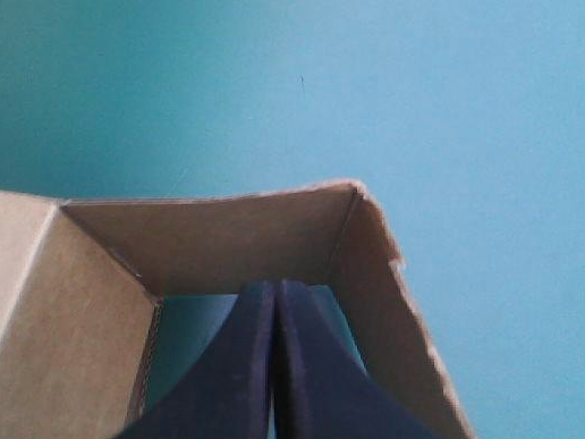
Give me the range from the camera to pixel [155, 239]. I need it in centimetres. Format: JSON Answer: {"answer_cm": 26.4}
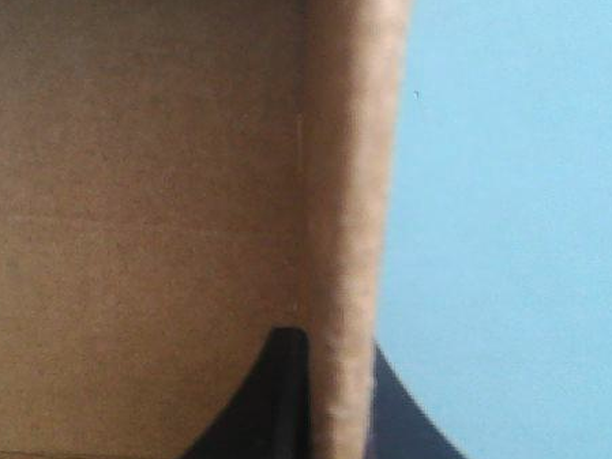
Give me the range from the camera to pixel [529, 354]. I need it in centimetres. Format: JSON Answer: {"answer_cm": 24.6}
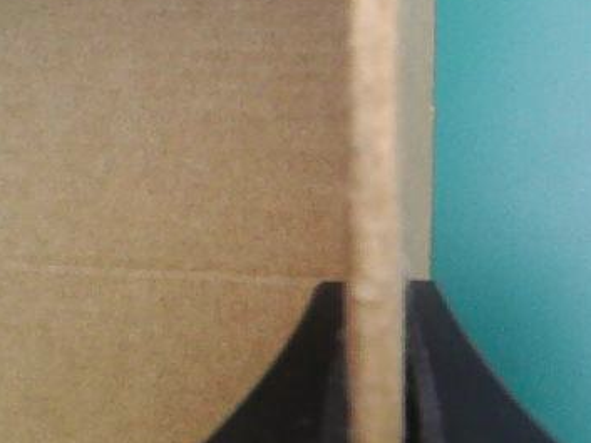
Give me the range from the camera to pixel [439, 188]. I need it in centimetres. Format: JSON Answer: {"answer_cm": 38.9}
